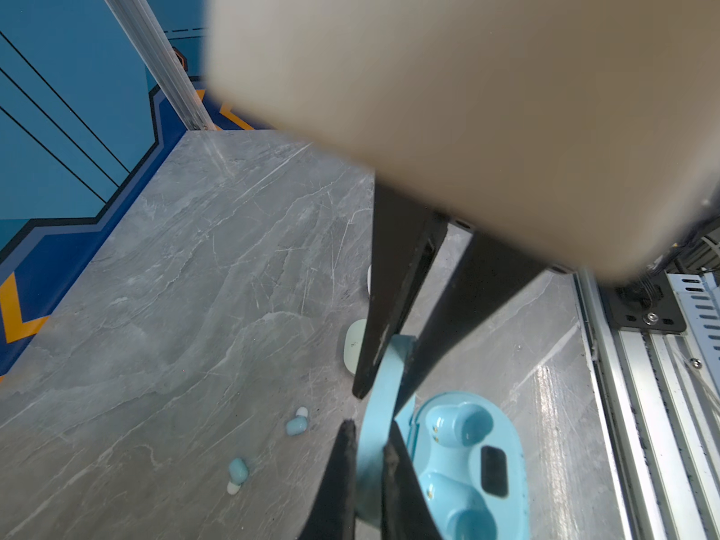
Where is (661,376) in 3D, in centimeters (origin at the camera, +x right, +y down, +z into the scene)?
(30.5, 10.1, 29.9)

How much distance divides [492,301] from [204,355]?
38.6cm

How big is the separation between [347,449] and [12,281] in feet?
1.956

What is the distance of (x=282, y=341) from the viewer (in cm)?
37.5

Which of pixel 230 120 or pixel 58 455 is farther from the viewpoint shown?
pixel 230 120

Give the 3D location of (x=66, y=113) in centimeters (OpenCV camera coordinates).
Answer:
(-45.6, -22.9, 48.0)

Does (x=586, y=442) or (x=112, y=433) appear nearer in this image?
(x=586, y=442)

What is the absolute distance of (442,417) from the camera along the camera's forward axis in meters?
0.118

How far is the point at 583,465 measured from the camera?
0.888 ft

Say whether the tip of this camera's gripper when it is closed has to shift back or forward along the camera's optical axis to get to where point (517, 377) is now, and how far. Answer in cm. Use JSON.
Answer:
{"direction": "forward", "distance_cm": 22.0}

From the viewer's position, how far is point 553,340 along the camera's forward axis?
0.329 metres

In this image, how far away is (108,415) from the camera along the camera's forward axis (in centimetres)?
36.1

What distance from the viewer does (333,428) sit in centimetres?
31.7

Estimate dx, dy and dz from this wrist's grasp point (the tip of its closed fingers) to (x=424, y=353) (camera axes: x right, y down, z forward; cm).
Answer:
(1.8, -2.5, 0.0)

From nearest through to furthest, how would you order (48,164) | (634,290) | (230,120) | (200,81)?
1. (634,290)
2. (48,164)
3. (200,81)
4. (230,120)

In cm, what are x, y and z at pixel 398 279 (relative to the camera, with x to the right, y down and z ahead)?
(1.2, 0.3, 9.5)

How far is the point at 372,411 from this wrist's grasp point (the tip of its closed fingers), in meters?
0.011

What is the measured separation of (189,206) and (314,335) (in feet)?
1.104

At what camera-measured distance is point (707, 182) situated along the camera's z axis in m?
0.041

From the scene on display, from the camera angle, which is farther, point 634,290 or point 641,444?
point 634,290

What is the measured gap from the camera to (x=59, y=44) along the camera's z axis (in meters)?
0.464

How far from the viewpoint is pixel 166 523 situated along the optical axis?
0.977ft

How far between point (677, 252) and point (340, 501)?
42.3 cm

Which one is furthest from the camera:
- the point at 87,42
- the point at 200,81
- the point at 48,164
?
the point at 200,81

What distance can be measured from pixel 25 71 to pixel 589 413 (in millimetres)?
804

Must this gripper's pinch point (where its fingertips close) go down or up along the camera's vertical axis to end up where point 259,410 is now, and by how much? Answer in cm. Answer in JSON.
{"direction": "down", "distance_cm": 9.4}

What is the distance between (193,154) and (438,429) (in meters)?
0.675
